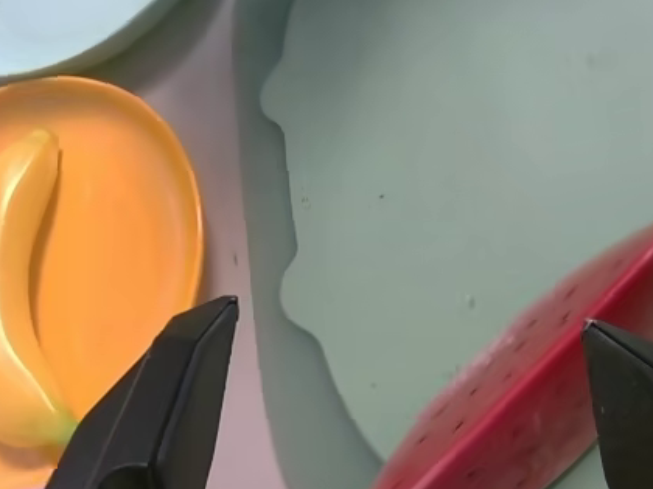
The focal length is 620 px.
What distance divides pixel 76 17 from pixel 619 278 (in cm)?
31.7

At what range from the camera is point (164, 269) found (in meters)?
0.278

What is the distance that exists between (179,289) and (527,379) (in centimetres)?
16.4

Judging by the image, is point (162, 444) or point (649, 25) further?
point (649, 25)

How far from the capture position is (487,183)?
0.246m

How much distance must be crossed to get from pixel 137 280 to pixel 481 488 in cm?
18.3

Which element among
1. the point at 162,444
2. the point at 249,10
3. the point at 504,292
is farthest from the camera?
the point at 249,10

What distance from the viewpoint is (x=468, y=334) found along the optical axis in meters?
0.225

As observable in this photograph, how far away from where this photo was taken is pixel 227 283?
272mm

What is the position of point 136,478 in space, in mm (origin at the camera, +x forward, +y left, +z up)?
(77, 24, -30)

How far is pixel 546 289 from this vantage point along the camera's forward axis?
221 millimetres

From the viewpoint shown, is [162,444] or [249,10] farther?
[249,10]

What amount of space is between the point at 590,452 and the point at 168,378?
0.159 m

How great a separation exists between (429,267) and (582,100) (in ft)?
0.301

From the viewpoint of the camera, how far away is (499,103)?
0.258 meters

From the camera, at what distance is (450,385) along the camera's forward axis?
21.6 centimetres

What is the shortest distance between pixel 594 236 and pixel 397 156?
0.286 feet

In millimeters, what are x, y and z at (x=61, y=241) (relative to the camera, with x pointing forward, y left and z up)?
(302, 127, 1)

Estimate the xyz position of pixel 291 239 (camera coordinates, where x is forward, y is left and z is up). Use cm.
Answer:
(26.8, 1.5, 0.2)

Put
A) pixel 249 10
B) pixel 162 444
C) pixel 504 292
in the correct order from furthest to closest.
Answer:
pixel 249 10, pixel 504 292, pixel 162 444

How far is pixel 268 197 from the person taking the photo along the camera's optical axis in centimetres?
28.0

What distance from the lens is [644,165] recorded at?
229 mm

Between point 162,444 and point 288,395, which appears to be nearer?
point 162,444
